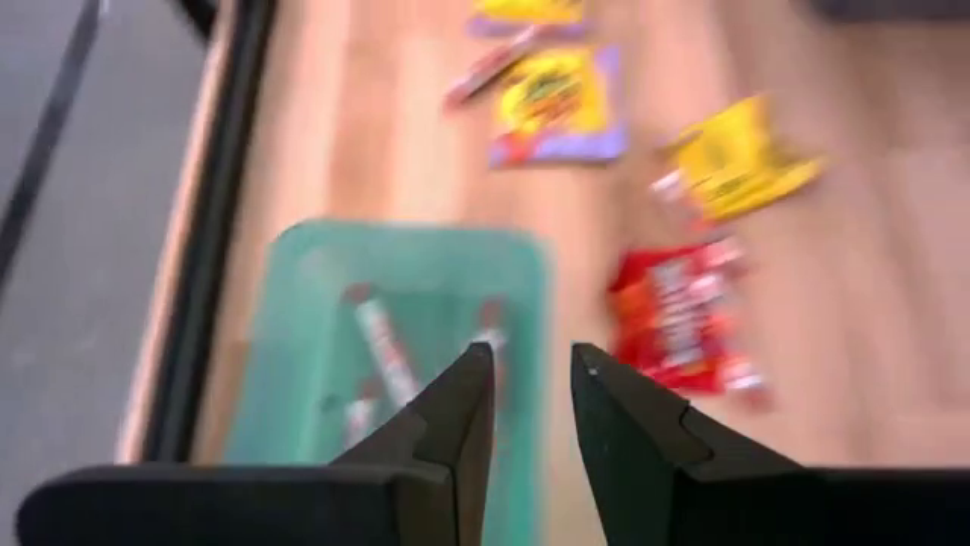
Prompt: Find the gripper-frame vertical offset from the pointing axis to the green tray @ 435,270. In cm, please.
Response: Down by 2.8 cm.

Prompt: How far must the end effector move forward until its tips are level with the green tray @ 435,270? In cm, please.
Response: 14.4 cm.

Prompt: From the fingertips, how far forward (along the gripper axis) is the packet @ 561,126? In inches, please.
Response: 8.9 in.

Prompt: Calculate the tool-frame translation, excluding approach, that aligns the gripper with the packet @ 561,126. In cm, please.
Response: Right by 3.4 cm and up by 3.9 cm.

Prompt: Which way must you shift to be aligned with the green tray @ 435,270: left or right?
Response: Left.

